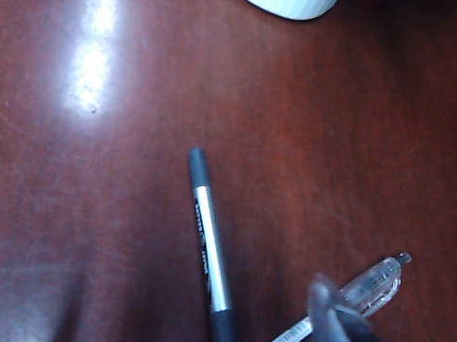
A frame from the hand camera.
**In this wrist camera shot, should the black pen @ (221, 315) be moved to the right or to the left to line up with the gripper?**
Left.

**If we drive the gripper forward 0.9 inches, do the fingertips stop short of the point where they'd be even with the black pen @ (221, 315)? Return a boolean.**
True

